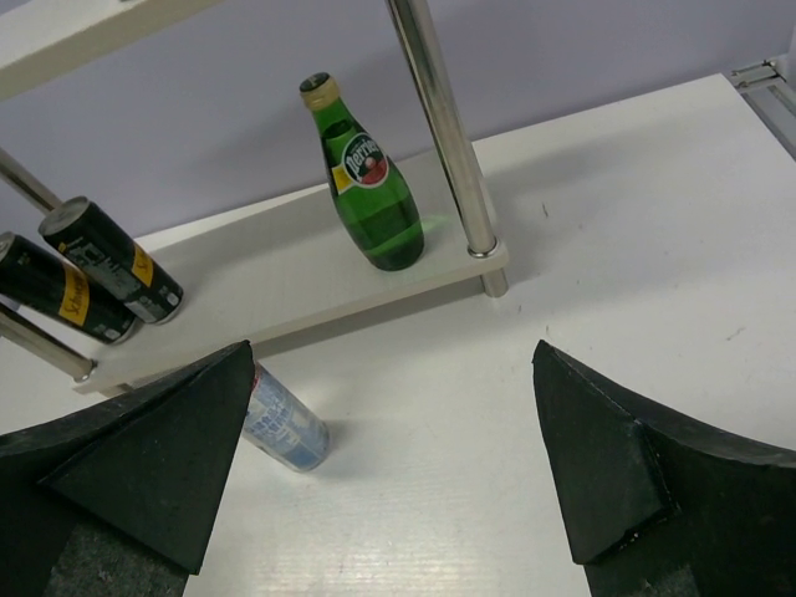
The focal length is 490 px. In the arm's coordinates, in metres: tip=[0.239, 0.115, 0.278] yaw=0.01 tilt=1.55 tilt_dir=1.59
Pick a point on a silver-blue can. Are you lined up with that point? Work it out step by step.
Silver-blue can: pixel (280, 425)
Spot straight below the gripper: (531, 545)
Error right in the picture ~ -0.176 m
Error up in the picture ~ 0.083 m
Picture right, in the arm's axes = (cos(yaw), sin(yaw)) = (cos(0.01), sin(0.01)) = (1.000, 0.010)
Picture up, in the arm's axes = (-sin(yaw), cos(yaw)) = (-0.010, 1.000)
Move = error right * picture right + error up * picture up = -0.176 * (1.000, 0.010) + 0.083 * (-0.010, 1.000) = (-0.177, 0.081) m
Target = tip + move = (0.239, 0.115) + (-0.177, 0.081) = (0.062, 0.196) m
Distance to move = sqrt((-0.177)**2 + 0.081**2) = 0.195 m
Lined up (within 0.02 m)? 0.195 >= 0.02, so no
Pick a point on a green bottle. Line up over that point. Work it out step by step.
Green bottle: pixel (377, 210)
Spot straight below the gripper: (531, 545)
Error right in the picture ~ -0.075 m
Error up in the picture ~ 0.239 m
Picture right, in the arm's axes = (cos(yaw), sin(yaw)) = (cos(0.01), sin(0.01)) = (1.000, 0.010)
Picture up, in the arm's axes = (-sin(yaw), cos(yaw)) = (-0.010, 1.000)
Move = error right * picture right + error up * picture up = -0.075 * (1.000, 0.010) + 0.239 * (-0.010, 1.000) = (-0.077, 0.238) m
Target = tip + move = (0.239, 0.115) + (-0.077, 0.238) = (0.162, 0.353) m
Distance to move = sqrt((-0.077)**2 + 0.238**2) = 0.250 m
Already lined up (within 0.02 m)? 0.250 >= 0.02, so no
